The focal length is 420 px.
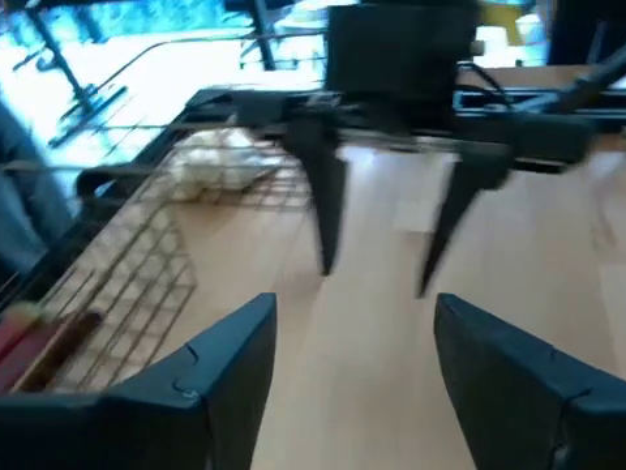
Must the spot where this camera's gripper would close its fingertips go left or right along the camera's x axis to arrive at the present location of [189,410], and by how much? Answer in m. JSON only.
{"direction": "left", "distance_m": 0.028}

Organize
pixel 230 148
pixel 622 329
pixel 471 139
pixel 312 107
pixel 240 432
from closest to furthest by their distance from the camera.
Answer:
1. pixel 240 432
2. pixel 471 139
3. pixel 312 107
4. pixel 622 329
5. pixel 230 148

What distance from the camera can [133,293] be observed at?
16.83 inches

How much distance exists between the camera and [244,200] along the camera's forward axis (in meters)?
0.51

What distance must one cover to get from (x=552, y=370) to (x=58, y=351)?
16.12 inches

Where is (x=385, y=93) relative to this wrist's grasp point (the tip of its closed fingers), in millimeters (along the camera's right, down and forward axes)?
(23, -90, 98)

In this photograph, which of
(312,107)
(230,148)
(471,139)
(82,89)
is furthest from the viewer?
(82,89)

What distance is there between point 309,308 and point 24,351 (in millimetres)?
245

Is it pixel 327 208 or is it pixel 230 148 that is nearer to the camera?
pixel 327 208

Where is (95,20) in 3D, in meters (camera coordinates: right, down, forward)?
(-1.634, -1.614, 3.196)

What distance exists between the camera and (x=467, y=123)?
211 mm

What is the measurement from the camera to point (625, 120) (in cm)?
46.7

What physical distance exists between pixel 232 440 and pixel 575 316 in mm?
341

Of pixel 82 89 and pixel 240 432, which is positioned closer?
pixel 240 432

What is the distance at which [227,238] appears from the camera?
46.3 cm

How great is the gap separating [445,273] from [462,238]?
4.8cm

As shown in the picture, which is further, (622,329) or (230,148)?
(230,148)

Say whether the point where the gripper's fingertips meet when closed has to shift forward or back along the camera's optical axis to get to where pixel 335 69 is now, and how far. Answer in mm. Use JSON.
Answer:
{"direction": "forward", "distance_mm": 100}

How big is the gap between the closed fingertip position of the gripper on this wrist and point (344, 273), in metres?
0.29

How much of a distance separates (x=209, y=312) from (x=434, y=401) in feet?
0.69

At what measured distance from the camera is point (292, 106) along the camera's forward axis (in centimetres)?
23.3

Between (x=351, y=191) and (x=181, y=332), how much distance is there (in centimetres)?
23.6

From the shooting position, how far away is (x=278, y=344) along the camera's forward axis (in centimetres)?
35.7

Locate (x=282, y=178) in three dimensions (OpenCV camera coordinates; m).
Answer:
(-0.038, -0.070, 0.525)

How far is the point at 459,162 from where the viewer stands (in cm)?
20.3

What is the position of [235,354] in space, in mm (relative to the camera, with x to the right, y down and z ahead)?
(-13, 20, 71)

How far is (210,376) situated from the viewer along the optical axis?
0.06 metres
